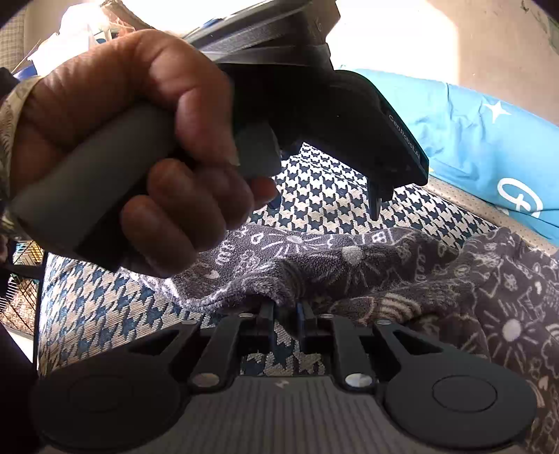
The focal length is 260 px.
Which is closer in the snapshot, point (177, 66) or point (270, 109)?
point (177, 66)

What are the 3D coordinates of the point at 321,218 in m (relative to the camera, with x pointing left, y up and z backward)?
(-0.041, 0.024, -0.266)

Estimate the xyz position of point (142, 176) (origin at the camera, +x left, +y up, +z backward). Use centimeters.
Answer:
(4.3, 2.0, -7.1)

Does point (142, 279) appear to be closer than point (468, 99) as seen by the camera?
Yes

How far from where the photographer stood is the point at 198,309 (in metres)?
0.16

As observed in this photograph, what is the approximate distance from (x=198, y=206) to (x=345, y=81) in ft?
0.30

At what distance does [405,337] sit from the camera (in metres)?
0.08

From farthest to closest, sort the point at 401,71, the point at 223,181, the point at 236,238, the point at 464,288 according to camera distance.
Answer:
the point at 401,71 > the point at 236,238 > the point at 464,288 > the point at 223,181

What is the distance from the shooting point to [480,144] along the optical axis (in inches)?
10.79

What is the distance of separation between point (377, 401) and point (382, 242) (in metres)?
0.16

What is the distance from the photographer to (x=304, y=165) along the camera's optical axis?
0.36 m

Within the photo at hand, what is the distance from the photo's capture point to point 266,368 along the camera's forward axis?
0.437 ft

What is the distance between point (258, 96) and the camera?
0.373 feet

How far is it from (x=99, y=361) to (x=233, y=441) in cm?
4.5

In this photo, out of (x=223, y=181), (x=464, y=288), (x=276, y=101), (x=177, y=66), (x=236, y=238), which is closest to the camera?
(x=177, y=66)

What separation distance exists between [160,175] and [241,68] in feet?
0.23

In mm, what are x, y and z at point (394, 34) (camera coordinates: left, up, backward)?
(-369, 677, -587)

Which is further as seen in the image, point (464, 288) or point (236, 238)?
point (236, 238)

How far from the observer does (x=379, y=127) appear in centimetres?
12.1

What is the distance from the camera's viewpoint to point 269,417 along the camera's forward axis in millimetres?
45

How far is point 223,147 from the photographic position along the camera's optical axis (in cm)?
7.9

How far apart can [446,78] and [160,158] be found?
1.01 meters

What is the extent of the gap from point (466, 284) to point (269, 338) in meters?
0.15
